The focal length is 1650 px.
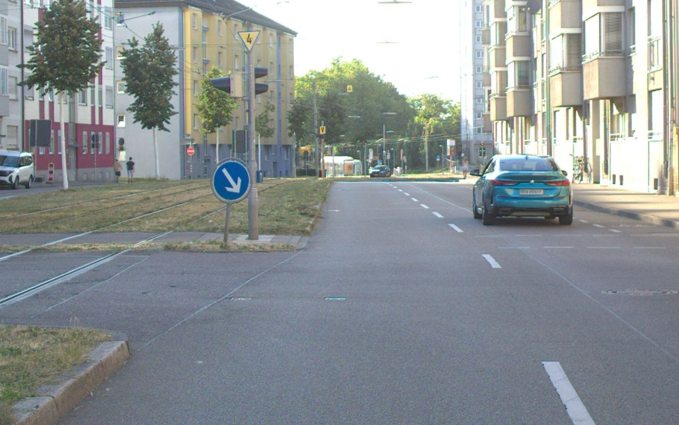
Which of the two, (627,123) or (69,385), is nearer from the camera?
(69,385)

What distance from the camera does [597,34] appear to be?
62624mm

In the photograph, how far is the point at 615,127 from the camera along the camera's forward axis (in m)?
58.5

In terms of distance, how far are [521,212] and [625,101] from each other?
25153mm

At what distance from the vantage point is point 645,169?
5219 cm

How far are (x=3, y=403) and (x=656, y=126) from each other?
4305 centimetres

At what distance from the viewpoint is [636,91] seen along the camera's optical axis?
53.2 metres

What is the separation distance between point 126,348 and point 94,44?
50.4 m

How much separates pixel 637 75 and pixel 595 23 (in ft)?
32.1

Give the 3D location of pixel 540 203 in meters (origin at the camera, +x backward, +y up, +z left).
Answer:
(-32.14, 0.17, -3.91)

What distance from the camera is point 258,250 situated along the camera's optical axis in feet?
79.2

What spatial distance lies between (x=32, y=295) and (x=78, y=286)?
3.10ft

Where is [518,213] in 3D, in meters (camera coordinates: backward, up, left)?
(-32.54, -0.02, -3.53)

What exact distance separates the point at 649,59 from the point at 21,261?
33075 millimetres

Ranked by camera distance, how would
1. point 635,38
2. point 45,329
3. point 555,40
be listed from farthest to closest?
1. point 555,40
2. point 635,38
3. point 45,329

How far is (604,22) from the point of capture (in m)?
55.3

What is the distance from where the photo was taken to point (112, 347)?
11.6 meters

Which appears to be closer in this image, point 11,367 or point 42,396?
point 42,396

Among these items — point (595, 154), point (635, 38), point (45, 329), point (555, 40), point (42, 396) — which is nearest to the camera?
point (42, 396)

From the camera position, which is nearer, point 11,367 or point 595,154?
point 11,367

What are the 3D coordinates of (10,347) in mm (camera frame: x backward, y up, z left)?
(-11690, -942, 2304)

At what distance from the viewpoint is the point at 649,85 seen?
5126 cm

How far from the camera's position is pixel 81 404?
9502mm
